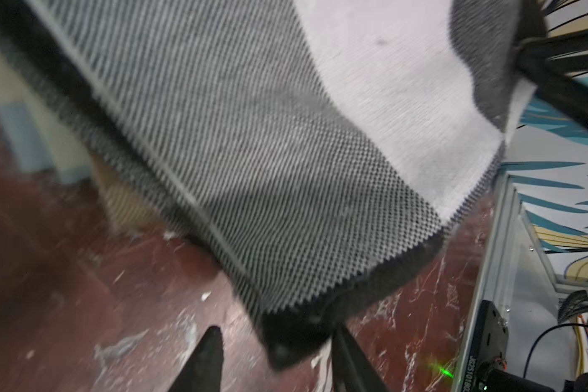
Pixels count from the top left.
(1) If I want the fingers aimed exactly at the grey checked blanket at <278, 70>, how do I shift them without going forward? Roughly is fine.
Solution: 0 inches right, 3 inches up.
(2) tcp to the grey checked blanket at <278, 70> along the approach axis, how far
Roughly is fine.
Solution: 2 inches.
